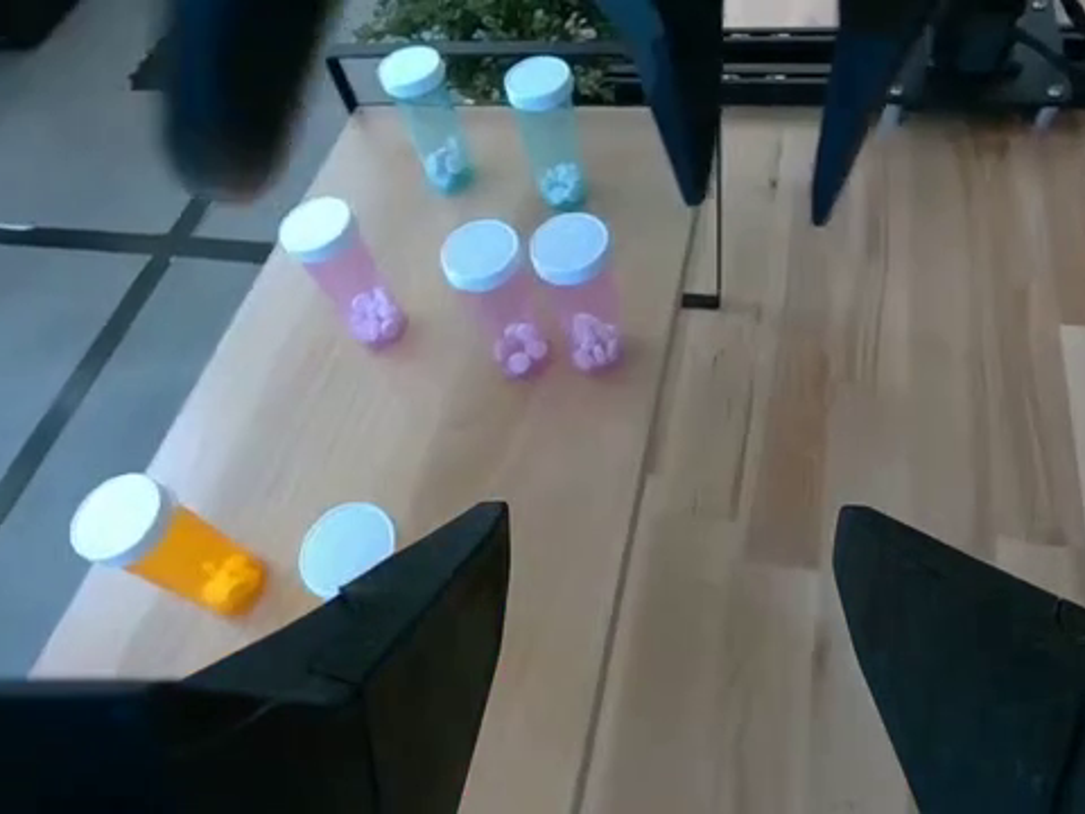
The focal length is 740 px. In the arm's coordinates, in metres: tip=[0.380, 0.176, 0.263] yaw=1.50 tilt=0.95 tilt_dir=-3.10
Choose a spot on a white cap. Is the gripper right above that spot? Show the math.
White cap: at (351, 534)
Where the gripper would land: (735, 786)
Error right in the image ≈ -0.091 m
Error up in the image ≈ 0.035 m
Image right, in the arm's axes = (cos(yaw), sin(yaw)) = (cos(1.50), sin(1.50)) = (0.071, 0.997)
Image up, in the arm's axes = (-sin(yaw), cos(yaw)) = (-0.997, 0.071)
Move = error right × image right + error up × image up = -0.091 × (0.071, 0.997) + 0.035 × (-0.997, 0.071) = (-0.041, -0.088) m
Target = tip + move = (0.380, 0.176) + (-0.041, -0.088) = (0.339, 0.088) m
Length of the move = √((-0.041)² + (-0.088)²) = 0.097 m
Lined up (within 0.02 m)? 0.097 ≥ 0.02, so no
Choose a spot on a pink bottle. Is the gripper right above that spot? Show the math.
Pink bottle: at (322, 238)
Where the gripper would land: (735, 786)
Error right in the image ≈ -0.127 m
Error up in the image ≈ 0.151 m
Image right, in the arm's axes = (cos(yaw), sin(yaw)) = (cos(1.50), sin(1.50)) = (0.071, 0.997)
Image up, in the arm's axes = (-sin(yaw), cos(yaw)) = (-0.997, 0.071)
Move = error right × image right + error up × image up = -0.127 × (0.071, 0.997) + 0.151 × (-0.997, 0.071) = (-0.160, -0.116) m
Target = tip + move = (0.380, 0.176) + (-0.160, -0.116) = (0.220, 0.060) m
Length of the move = √((-0.160)² + (-0.116)²) = 0.198 m
Lined up (within 0.02 m)? 0.198 ≥ 0.02, so no
